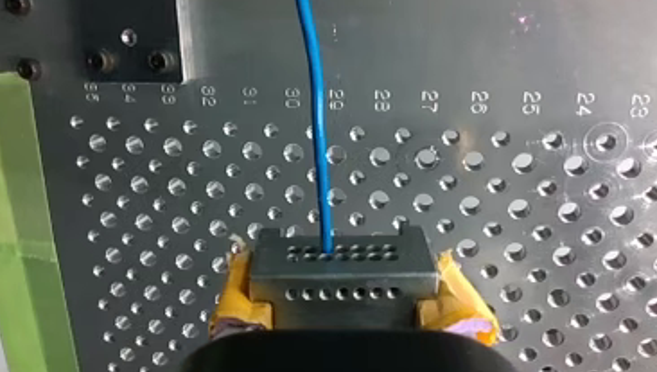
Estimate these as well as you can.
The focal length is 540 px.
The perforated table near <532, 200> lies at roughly 9 in from the camera.
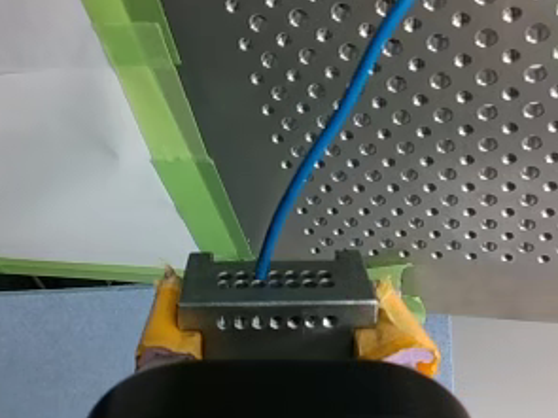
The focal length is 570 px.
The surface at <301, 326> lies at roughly 5 in from the camera.
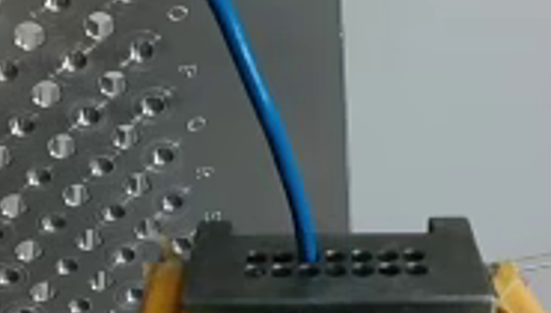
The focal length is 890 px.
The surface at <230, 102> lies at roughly 11 in from the camera.
